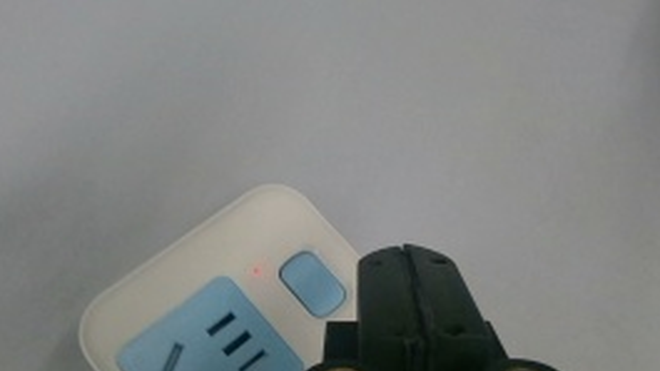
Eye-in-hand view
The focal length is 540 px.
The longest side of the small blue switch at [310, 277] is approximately 1.8 centimeters.
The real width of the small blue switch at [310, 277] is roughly 1.2 centimeters.
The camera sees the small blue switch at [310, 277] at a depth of 14.7 centimeters.
